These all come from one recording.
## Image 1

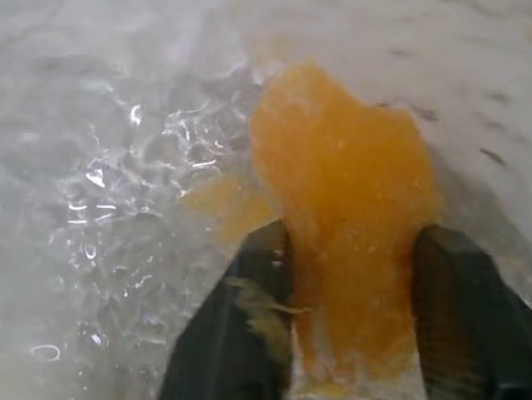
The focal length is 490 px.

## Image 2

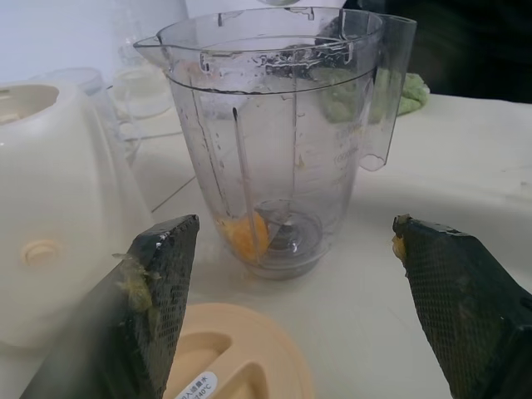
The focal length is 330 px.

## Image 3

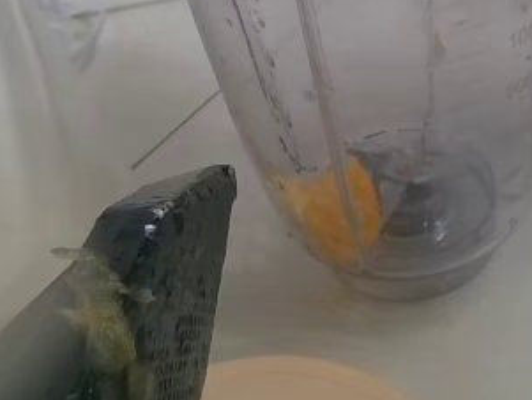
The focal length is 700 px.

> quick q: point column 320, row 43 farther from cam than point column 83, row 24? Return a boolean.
False
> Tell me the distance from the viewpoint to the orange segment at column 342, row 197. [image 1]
Around 8.6cm.
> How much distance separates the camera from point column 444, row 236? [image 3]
Around 22.7cm.
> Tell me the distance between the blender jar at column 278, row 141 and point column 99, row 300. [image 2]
Around 12.3cm.
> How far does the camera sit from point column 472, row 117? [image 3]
Around 19.3cm.
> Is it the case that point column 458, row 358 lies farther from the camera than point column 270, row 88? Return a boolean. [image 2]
False
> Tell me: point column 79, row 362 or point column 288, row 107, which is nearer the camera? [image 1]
Point column 288, row 107.
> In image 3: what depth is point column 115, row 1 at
Around 48.8cm.
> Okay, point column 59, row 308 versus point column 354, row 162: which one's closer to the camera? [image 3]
Point column 59, row 308.
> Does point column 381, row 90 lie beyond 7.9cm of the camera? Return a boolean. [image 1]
True
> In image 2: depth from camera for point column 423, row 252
Around 8.4cm.
